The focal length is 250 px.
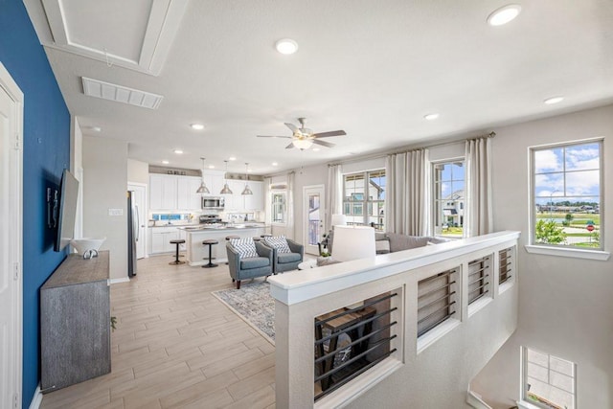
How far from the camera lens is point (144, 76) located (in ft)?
8.11

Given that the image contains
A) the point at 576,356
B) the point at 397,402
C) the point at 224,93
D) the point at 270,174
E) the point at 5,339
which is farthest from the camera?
the point at 270,174

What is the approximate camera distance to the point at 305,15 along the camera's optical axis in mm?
1673

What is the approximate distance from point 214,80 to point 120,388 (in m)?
2.92

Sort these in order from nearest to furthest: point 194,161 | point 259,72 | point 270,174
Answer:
point 259,72
point 194,161
point 270,174

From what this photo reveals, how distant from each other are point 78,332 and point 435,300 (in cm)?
318

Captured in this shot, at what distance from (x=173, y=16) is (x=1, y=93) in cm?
103

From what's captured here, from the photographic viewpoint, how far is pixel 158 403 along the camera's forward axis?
1.98 m

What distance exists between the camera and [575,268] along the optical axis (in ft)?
11.3

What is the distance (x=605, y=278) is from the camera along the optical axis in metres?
3.22

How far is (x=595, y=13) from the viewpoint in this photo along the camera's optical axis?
5.48ft

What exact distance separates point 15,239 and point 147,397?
152cm

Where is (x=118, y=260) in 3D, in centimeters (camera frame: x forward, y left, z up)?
(488, 364, -107)

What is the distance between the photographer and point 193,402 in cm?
200

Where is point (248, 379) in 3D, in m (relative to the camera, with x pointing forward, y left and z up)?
(2.27, 0.52, -1.58)

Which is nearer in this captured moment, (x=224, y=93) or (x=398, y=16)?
(x=398, y=16)

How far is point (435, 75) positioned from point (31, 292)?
384cm

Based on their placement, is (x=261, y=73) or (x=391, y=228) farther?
(x=391, y=228)

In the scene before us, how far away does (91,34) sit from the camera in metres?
1.85

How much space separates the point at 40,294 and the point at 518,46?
4331 mm

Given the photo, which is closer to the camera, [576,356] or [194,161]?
[576,356]

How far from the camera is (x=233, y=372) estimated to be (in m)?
2.37

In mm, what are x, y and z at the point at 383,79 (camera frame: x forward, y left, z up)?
(2545, -779, 1257)
